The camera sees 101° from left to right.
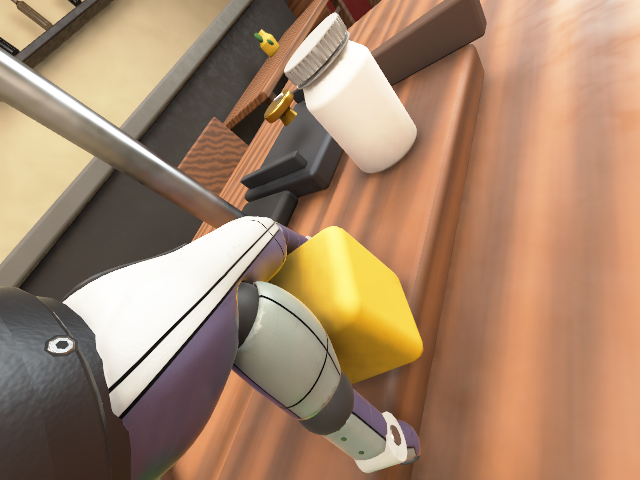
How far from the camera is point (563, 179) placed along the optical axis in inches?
6.77

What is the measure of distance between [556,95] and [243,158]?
76.1cm

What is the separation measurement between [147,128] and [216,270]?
1.939 m

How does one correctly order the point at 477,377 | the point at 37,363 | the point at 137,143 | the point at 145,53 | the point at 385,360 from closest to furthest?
the point at 37,363 → the point at 385,360 → the point at 477,377 → the point at 137,143 → the point at 145,53

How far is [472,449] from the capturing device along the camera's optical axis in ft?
0.445

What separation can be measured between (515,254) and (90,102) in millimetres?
3102

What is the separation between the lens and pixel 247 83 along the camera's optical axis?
2113 millimetres

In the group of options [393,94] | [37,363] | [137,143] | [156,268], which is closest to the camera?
[37,363]

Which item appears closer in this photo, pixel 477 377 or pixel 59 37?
pixel 477 377

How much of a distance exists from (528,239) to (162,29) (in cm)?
360.2

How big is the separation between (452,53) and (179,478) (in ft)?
1.664

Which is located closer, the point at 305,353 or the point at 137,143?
the point at 305,353

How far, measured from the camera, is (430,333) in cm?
16.3

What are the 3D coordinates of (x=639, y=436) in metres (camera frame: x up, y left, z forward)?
(-0.077, -0.126, 0.105)

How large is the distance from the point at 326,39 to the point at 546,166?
0.561 ft

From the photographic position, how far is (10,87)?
249 millimetres

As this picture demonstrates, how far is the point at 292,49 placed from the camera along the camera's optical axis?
1.599 metres

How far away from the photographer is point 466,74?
0.235 metres

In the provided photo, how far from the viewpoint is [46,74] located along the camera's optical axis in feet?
6.713

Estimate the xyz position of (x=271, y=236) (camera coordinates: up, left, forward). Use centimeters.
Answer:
(0.2, 2.1, 11.6)

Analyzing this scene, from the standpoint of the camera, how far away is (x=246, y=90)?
6.690 feet

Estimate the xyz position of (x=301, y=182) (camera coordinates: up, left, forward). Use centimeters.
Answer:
(8.0, 2.6, 37.2)

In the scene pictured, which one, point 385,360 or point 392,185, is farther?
point 392,185
